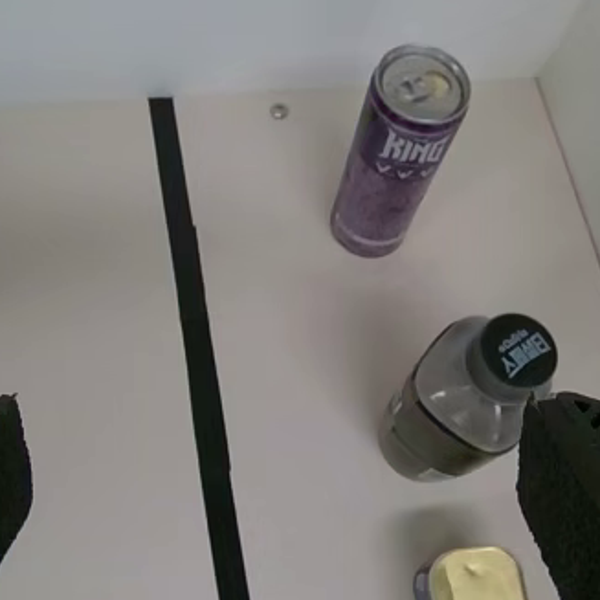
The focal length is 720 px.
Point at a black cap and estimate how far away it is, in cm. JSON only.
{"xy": [518, 351], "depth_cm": 33.3}
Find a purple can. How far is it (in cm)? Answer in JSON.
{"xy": [421, 90], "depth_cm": 39.4}
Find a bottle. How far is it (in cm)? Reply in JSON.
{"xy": [454, 417], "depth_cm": 36.0}
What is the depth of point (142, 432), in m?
0.46
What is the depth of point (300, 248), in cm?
52.1
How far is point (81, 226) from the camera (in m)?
0.50
